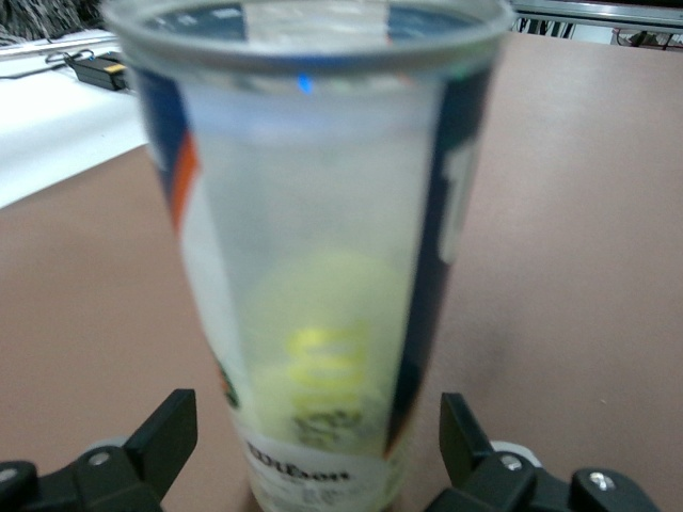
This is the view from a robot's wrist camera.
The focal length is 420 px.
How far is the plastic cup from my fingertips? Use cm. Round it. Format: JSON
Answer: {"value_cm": 12}
